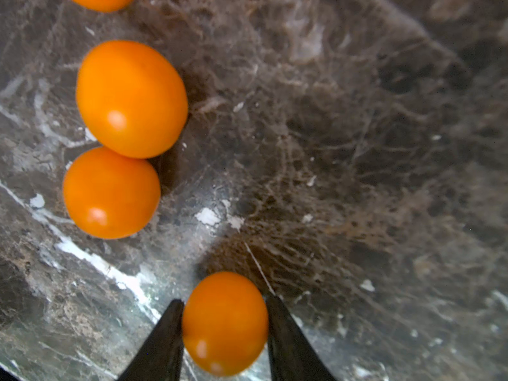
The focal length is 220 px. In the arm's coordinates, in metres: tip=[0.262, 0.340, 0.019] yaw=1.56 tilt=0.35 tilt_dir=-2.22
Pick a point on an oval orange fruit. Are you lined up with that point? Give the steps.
Oval orange fruit: pixel (224, 324)
Spot straight below the gripper: (226, 310)
Gap right in the picture: about 0.005 m
Gap up in the picture: about 0.014 m (as if seen from straight overhead; perspective puts the point's pixel below the landing spot)
Picture right, in the arm's axes = (cos(yaw), sin(yaw)) = (cos(1.56), sin(1.56)) = (0.011, 1.000)
Picture up, in the arm's axes = (-sin(yaw), cos(yaw)) = (-1.000, 0.011)
Move = gap right * picture right + gap up * picture up = 0.005 * (0.011, 1.000) + 0.014 * (-1.000, 0.011) = (-0.014, 0.005) m
Goal = tip + move = (0.262, 0.340) + (-0.014, 0.005) = (0.248, 0.345) m
Length of the move = sqrt((-0.014)^2 + 0.005^2) = 0.015 m
Lined up (within 0.02 m)? 0.015 < 0.02, so yes
